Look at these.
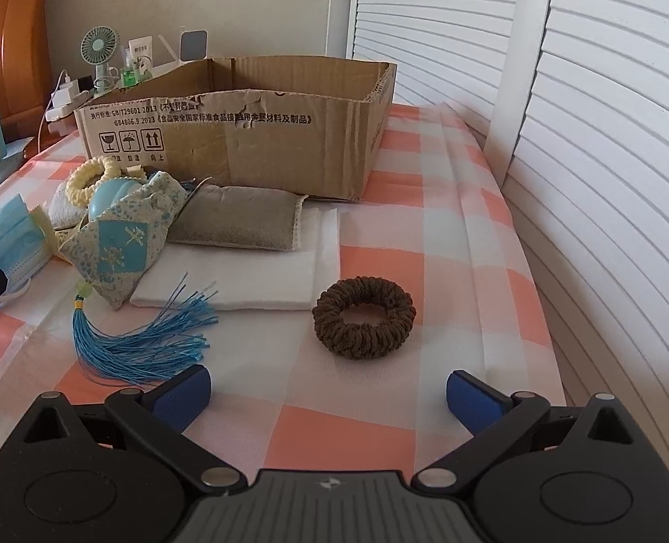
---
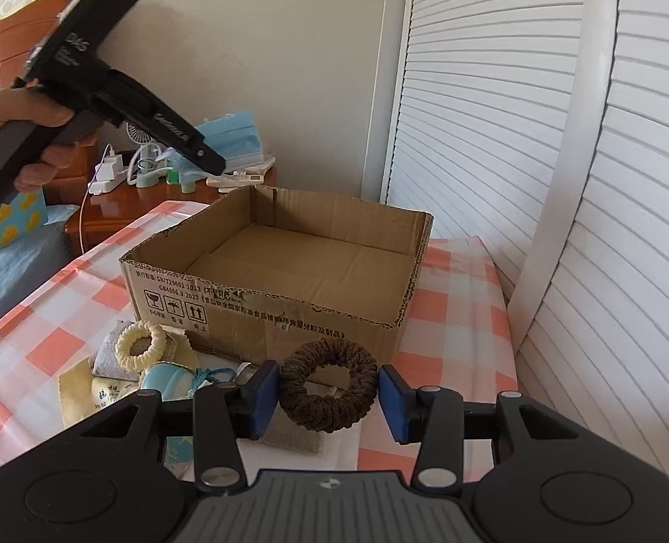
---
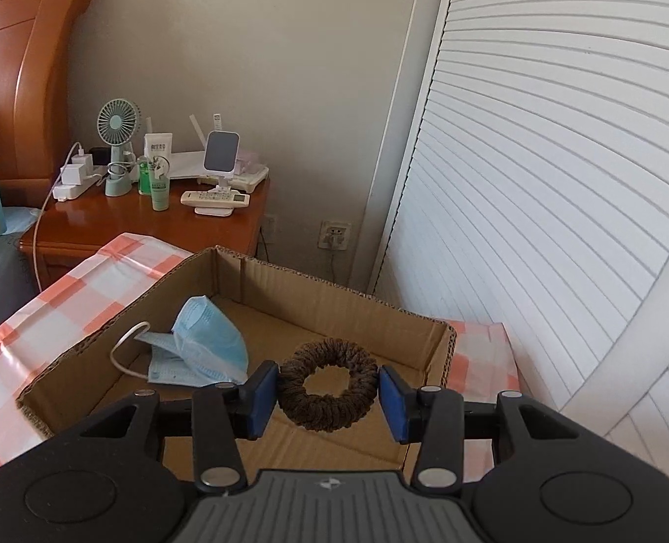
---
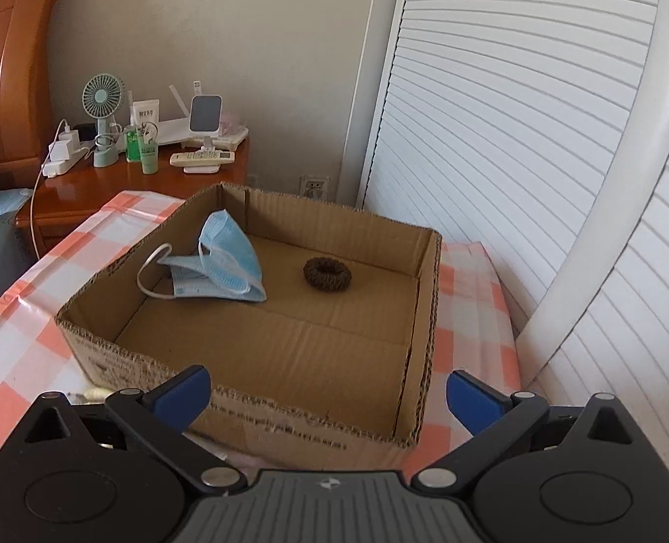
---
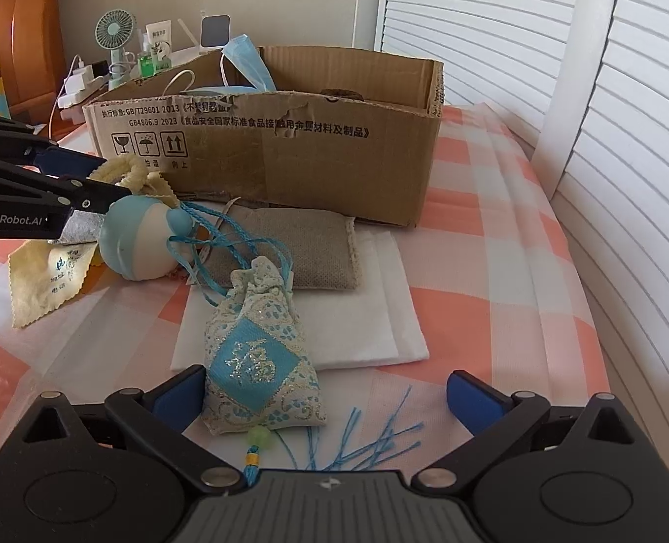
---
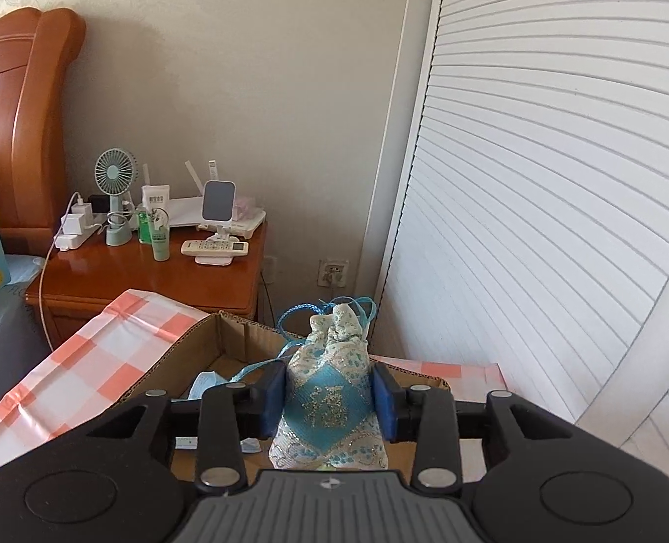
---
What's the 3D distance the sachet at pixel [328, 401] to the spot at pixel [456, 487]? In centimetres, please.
7.6
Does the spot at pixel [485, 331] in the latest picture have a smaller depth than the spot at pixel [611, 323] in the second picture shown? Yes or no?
no
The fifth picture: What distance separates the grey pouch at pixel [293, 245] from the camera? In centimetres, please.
19.4
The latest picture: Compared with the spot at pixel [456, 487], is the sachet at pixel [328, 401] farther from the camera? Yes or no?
yes
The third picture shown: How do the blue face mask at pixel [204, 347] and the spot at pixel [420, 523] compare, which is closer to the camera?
spot at pixel [420, 523]
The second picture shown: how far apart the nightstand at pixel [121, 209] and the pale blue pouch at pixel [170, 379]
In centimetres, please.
64.7
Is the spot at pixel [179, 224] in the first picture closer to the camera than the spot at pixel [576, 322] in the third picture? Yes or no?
yes
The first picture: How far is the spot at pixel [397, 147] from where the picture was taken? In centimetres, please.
35.6
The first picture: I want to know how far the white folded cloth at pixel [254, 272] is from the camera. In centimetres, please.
20.0
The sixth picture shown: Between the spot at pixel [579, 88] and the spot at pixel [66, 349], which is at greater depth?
spot at pixel [66, 349]
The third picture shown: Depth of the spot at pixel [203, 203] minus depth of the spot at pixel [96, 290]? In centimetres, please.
30.5
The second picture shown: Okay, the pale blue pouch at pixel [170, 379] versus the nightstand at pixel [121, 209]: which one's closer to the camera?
pale blue pouch
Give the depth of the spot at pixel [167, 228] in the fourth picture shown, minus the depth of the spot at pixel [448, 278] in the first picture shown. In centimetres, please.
12.0
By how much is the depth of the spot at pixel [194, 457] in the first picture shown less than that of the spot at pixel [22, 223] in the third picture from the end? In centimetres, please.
46.4
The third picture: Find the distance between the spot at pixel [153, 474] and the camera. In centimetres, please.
4.9
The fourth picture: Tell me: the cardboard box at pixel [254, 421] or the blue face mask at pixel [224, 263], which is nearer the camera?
cardboard box
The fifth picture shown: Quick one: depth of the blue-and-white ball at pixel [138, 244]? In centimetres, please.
16.5
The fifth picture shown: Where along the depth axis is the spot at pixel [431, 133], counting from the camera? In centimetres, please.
18.2
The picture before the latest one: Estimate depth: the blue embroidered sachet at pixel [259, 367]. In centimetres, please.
13.2
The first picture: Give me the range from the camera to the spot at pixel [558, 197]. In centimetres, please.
30.6
